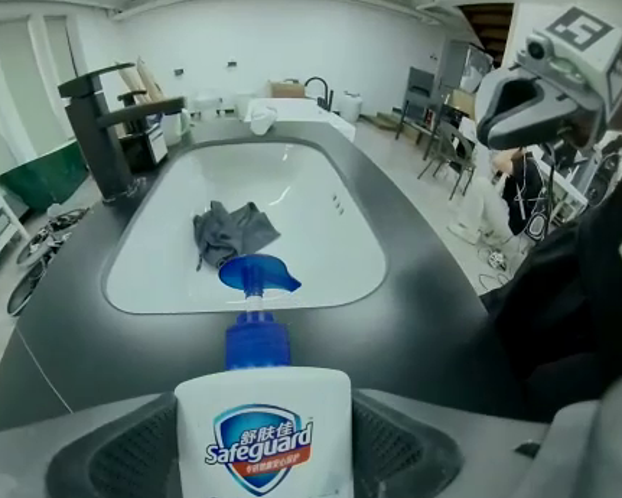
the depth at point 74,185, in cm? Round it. approximately 163 cm
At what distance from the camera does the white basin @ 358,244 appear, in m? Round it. approximately 0.27 m
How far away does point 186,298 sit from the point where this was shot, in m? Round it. approximately 0.28 m
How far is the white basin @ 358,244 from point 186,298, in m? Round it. approximately 0.25 m
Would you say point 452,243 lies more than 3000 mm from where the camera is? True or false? false
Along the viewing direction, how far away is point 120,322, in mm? approximately 125 mm
